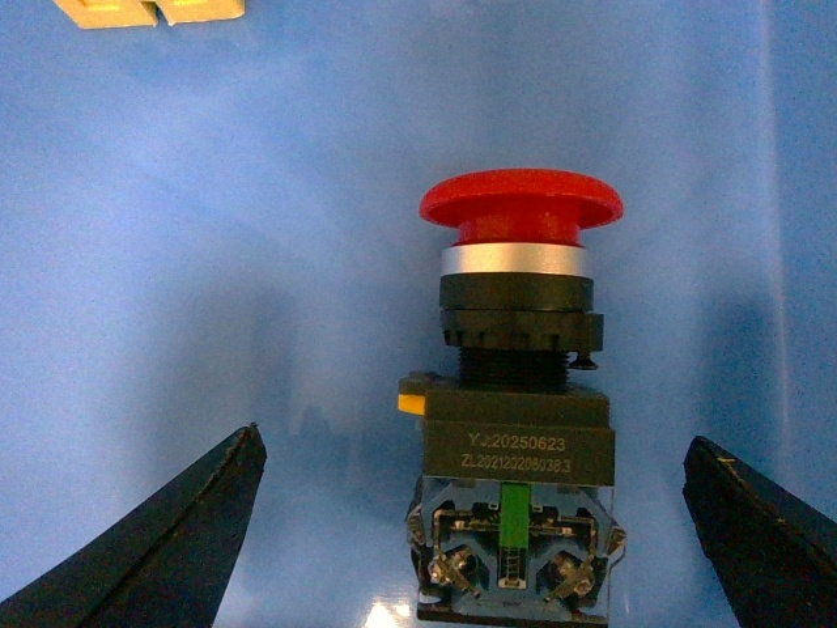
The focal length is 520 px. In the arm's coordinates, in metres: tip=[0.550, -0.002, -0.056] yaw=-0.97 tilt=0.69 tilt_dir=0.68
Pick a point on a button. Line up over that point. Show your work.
Button: pixel (521, 327)
Where the gripper would land: (464, 431)
Gap right in the picture ~ 0.008 m
Gap up in the picture ~ 0.017 m
Picture right, in the arm's axes = (cos(yaw), sin(yaw)) = (cos(-0.97), sin(-0.97)) = (0.565, -0.825)
Picture up, in the arm's axes = (-sin(yaw), cos(yaw)) = (0.825, 0.565)
Move = gap right * picture right + gap up * picture up = 0.008 * (0.565, -0.825) + 0.017 * (0.825, 0.565) = (0.019, 0.003) m
Target = tip + move = (0.550, -0.002) + (0.019, 0.003) = (0.569, 0.001) m
Distance to move = sqrt(0.019**2 + 0.003**2) = 0.019 m
Already lined up (within 0.02 m)? 0.019 < 0.02, so yes
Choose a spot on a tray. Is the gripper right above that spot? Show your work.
Tray: pixel (198, 261)
Where the gripper would land: (464, 431)
Gap right in the picture ~ -0.064 m
Gap up in the picture ~ 0.039 m
Picture right, in the arm's axes = (cos(yaw), sin(yaw)) = (cos(-0.97), sin(-0.97)) = (0.565, -0.825)
Picture up, in the arm's axes = (-sin(yaw), cos(yaw)) = (0.825, 0.565)
Move = gap right * picture right + gap up * picture up = -0.064 * (0.565, -0.825) + 0.039 * (0.825, 0.565) = (-0.004, 0.075) m
Target = tip + move = (0.550, -0.002) + (-0.004, 0.075) = (0.546, 0.073) m
Distance to move = sqrt((-0.004)**2 + 0.075**2) = 0.075 m
Lined up (within 0.02 m)? 0.075 >= 0.02, so no
